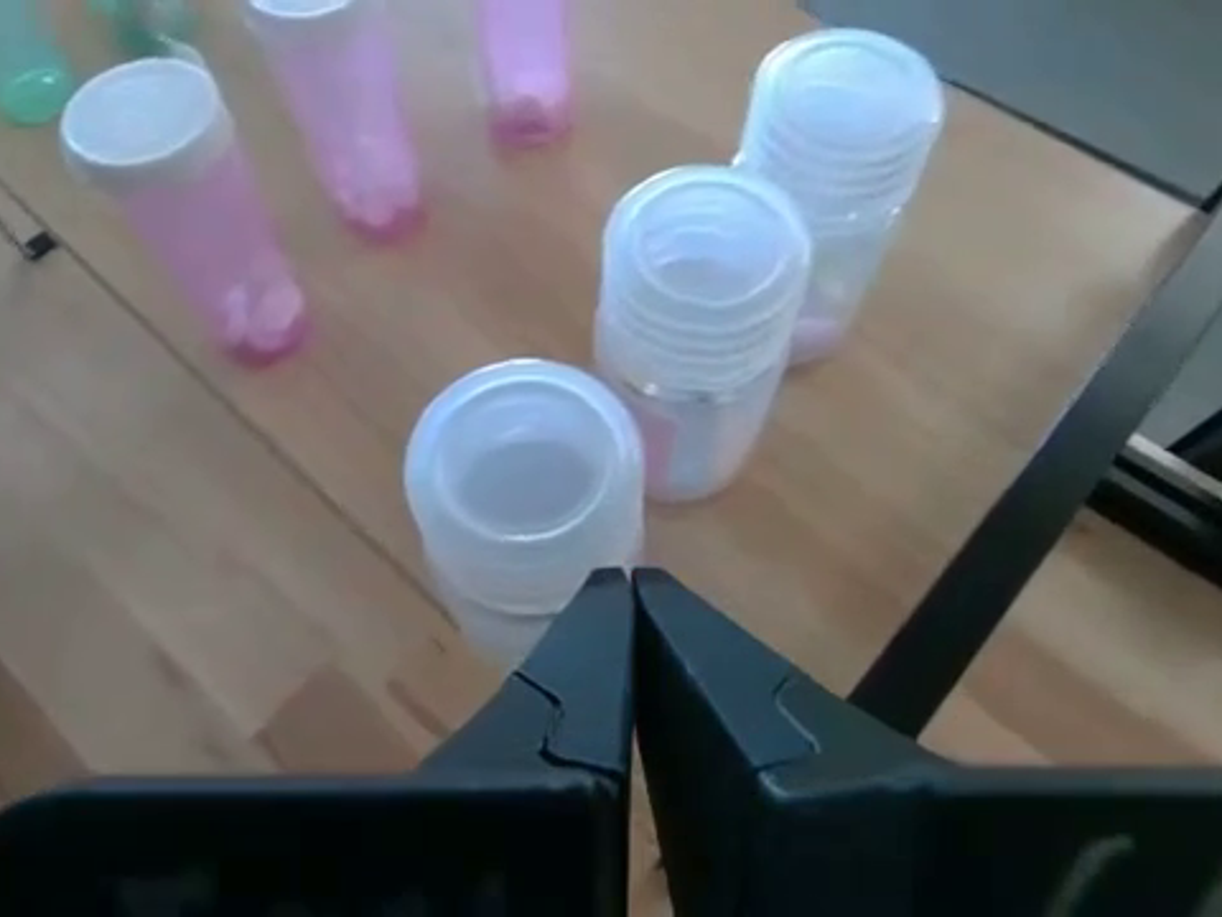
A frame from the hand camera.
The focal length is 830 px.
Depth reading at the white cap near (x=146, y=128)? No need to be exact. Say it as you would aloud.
Fourteen centimetres
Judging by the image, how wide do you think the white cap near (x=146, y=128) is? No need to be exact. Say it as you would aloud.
Three centimetres
